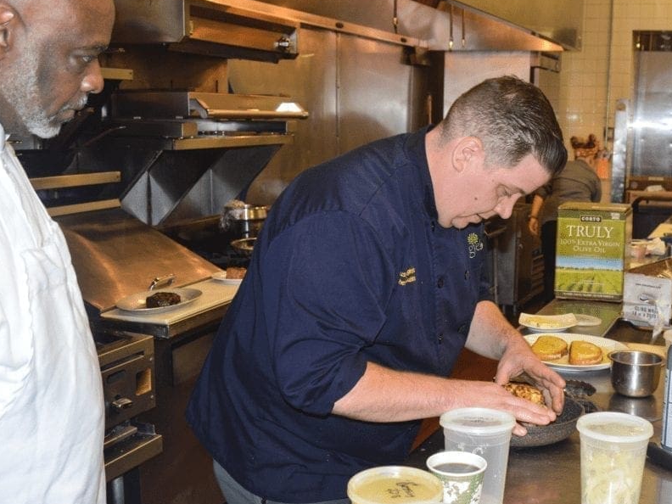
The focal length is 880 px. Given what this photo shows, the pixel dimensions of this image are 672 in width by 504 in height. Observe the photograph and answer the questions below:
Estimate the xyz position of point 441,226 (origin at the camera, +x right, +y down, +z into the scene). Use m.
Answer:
(0.25, -0.06, 2.07)

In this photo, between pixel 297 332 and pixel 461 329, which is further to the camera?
pixel 461 329

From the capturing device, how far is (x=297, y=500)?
77.2 inches

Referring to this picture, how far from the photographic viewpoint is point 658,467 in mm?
1741

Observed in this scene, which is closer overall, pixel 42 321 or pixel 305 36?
pixel 42 321

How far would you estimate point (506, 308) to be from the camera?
708cm

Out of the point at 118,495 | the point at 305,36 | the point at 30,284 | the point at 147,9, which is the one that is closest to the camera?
the point at 30,284

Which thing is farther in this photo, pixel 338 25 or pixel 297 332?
pixel 338 25

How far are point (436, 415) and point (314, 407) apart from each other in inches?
9.6

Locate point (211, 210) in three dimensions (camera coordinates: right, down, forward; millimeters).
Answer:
(-658, -222, 4692)

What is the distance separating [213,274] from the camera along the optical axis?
13.1ft

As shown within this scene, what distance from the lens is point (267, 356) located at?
194cm

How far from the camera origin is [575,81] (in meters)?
8.37

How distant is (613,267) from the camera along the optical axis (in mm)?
3230

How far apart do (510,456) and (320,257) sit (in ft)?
1.87

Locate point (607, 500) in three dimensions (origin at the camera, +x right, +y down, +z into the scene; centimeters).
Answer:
(48, 44, 153)

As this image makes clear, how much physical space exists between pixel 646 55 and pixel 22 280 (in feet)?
25.6

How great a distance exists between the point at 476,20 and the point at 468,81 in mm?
552

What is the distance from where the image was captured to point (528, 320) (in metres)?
2.88

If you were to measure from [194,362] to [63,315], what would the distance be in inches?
74.0

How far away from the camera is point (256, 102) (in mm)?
4183

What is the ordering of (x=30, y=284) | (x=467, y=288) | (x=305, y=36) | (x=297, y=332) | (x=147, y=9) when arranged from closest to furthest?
(x=30, y=284) < (x=297, y=332) < (x=467, y=288) < (x=147, y=9) < (x=305, y=36)

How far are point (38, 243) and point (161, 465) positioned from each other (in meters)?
1.87
